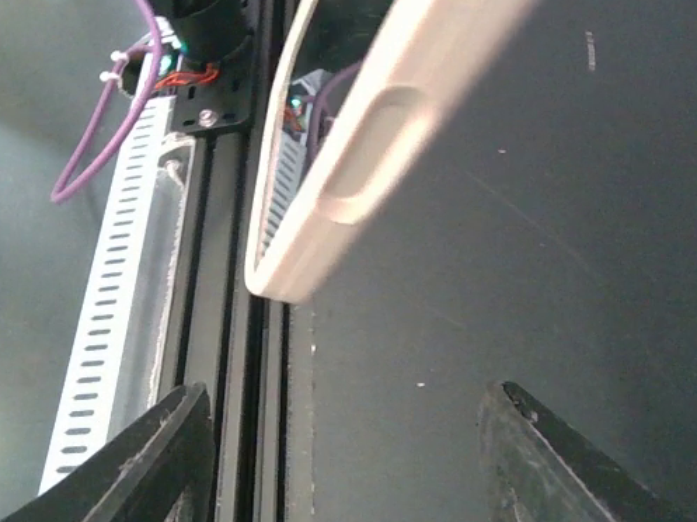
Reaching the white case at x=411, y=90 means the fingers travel 0.8 cm to the right, 5.6 cm up and 0.1 cm back.
